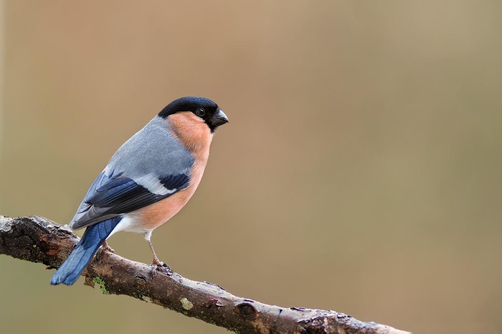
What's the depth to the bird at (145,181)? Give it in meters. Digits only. 0.274
